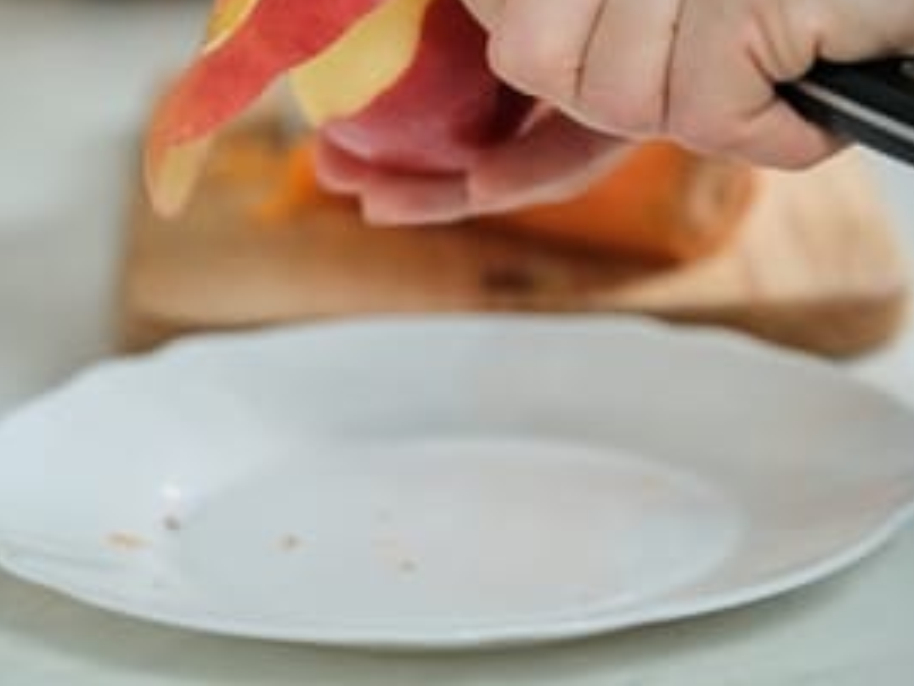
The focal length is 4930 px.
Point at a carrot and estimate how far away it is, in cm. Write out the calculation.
Position in the image: (599, 215)
Endpoints: (266, 198), (745, 208)
Size in pixels = sqrt((745 - 266)**2 + (208 - 198)**2) = 479 px
Real size ~ 12.2 cm
Depth = focal length * real size / size in pixels = 4930 * 12.2 / 479 = 125.6 cm
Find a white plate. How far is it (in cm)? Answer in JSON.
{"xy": [443, 480], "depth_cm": 114.0}
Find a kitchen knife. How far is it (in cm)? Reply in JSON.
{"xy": [827, 93], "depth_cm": 102.0}
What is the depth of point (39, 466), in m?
1.121
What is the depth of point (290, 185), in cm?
132.1
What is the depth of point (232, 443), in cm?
115.2
